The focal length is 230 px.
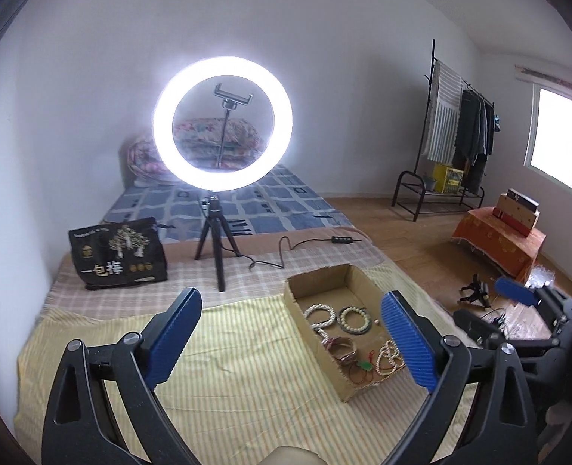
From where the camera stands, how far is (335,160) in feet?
6.058

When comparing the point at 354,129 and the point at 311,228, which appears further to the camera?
the point at 354,129

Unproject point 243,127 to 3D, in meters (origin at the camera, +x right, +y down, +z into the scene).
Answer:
(-0.219, -0.530, 1.066)

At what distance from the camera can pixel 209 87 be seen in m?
1.237

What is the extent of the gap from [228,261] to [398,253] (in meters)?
1.112

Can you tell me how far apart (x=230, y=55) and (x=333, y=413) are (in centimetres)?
179.1

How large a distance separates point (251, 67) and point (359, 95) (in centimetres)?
168.7

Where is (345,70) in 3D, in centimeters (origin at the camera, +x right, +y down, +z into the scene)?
(46.6, -128.8, 145.6)

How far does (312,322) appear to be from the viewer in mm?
416

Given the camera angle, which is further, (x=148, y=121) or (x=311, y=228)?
(x=148, y=121)

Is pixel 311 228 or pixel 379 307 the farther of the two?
pixel 311 228

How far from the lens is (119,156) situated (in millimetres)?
883

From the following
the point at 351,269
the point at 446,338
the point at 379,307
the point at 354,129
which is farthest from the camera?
the point at 354,129

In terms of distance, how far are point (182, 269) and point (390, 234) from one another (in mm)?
1413

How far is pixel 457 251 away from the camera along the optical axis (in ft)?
4.522

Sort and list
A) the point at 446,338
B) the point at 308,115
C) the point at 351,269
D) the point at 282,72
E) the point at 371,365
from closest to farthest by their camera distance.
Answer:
the point at 446,338 → the point at 371,365 → the point at 351,269 → the point at 282,72 → the point at 308,115

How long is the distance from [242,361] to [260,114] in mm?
1547

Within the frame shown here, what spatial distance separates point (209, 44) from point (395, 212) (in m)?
2.001

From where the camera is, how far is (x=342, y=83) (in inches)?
59.62

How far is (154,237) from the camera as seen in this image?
439 mm

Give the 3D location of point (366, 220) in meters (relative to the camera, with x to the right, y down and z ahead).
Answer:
(0.607, -0.091, 1.670)

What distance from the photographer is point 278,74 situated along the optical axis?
136.1cm

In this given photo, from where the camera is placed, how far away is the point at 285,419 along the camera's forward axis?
24.9cm
